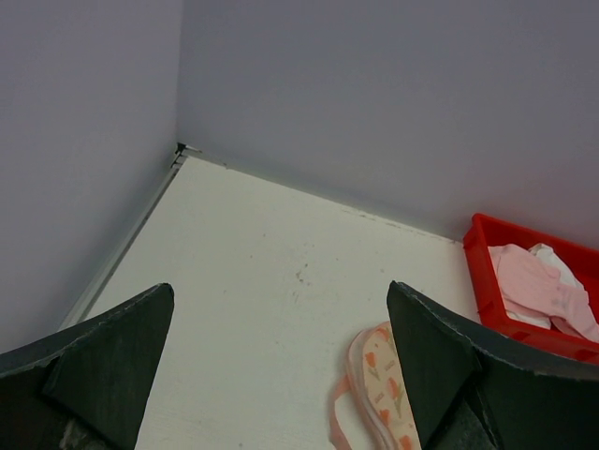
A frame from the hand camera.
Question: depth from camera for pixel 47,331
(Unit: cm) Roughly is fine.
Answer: 52 cm

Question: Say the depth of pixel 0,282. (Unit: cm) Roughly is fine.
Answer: 40 cm

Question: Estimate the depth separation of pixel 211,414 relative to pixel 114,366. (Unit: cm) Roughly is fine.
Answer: 39 cm

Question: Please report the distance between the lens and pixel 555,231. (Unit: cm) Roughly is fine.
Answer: 88 cm

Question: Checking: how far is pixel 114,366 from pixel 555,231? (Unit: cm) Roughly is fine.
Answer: 102 cm

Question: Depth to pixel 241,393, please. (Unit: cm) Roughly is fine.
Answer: 52 cm

